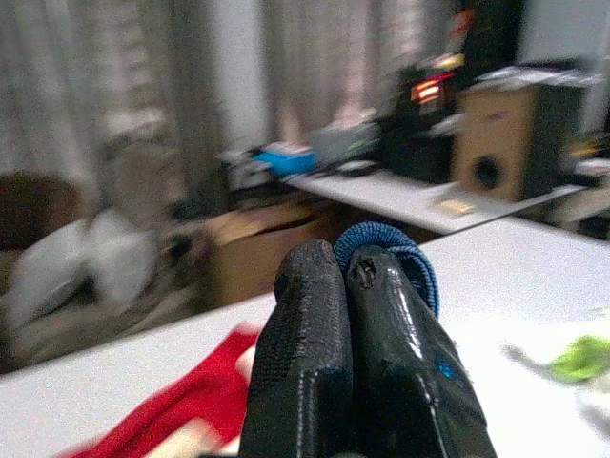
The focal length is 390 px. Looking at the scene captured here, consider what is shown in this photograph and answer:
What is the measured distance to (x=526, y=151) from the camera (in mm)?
957

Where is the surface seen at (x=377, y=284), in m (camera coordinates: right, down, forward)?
(0.013, 0.011, 0.074)

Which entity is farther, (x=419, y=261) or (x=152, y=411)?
(x=152, y=411)

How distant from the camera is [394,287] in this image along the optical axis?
0.072 metres

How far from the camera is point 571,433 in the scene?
41.1 centimetres

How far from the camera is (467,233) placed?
2.891 feet

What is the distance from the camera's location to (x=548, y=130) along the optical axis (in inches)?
37.77

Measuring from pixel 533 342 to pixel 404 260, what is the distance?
52.0 centimetres

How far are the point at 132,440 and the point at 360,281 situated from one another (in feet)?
1.359

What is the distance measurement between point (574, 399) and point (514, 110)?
721 mm

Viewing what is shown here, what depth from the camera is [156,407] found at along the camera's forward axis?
0.413 m

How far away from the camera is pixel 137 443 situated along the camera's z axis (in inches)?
15.19

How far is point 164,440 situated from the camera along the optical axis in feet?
1.264

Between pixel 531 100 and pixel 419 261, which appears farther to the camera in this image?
pixel 531 100

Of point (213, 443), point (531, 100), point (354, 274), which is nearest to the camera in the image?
point (354, 274)

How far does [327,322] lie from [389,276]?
1.8 cm

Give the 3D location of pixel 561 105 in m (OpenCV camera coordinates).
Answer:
(0.625, -0.304, 0.948)

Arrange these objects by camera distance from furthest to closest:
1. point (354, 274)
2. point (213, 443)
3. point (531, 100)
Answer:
point (531, 100) → point (213, 443) → point (354, 274)

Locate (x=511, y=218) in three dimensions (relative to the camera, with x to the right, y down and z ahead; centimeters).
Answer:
(51.0, -2.8, 96.9)

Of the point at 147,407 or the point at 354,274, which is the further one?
the point at 147,407

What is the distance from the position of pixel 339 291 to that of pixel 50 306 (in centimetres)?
116.2

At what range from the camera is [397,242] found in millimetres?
101

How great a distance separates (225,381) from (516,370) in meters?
0.365
